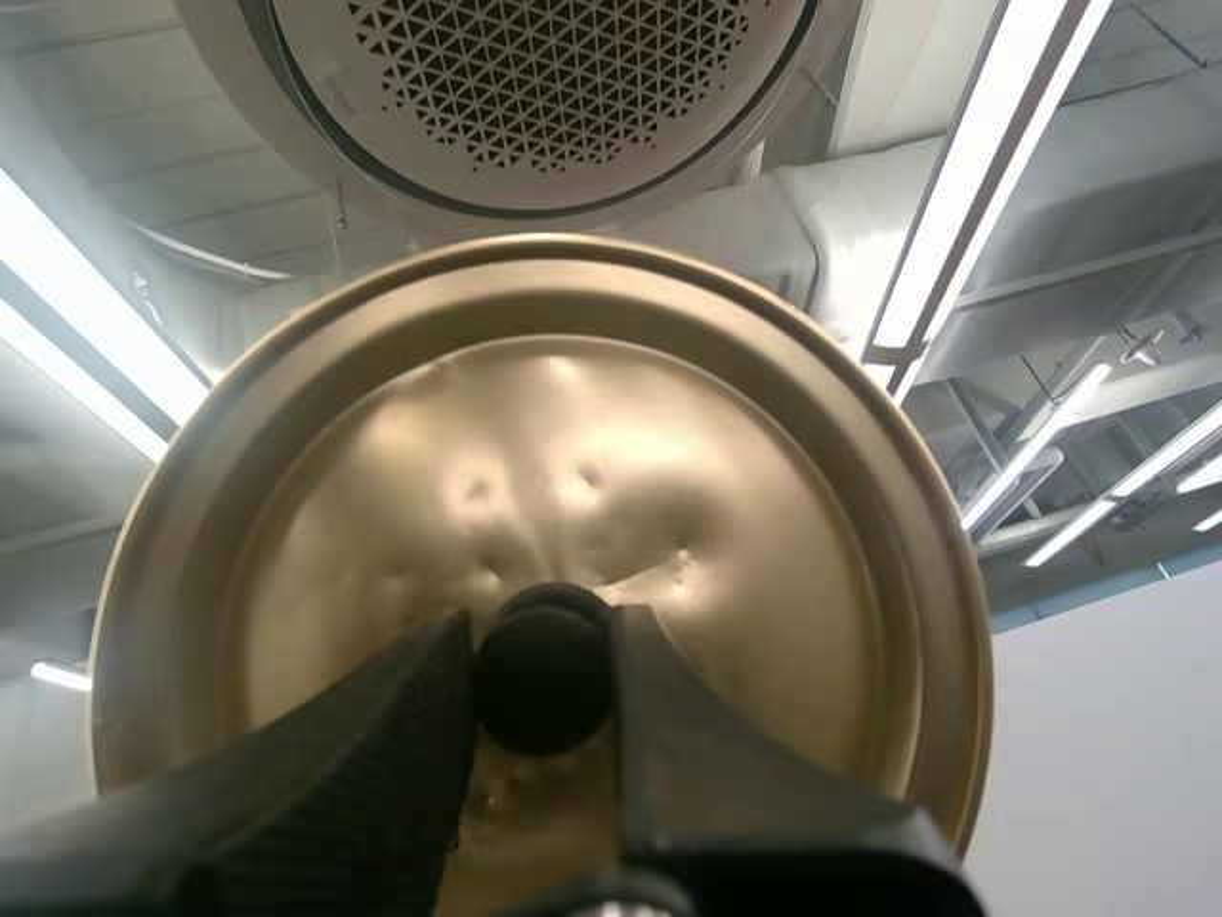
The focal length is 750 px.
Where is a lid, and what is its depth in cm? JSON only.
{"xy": [503, 415], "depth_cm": 15.0}
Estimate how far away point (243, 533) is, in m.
0.14
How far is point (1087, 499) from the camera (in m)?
5.39
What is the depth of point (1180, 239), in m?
2.31
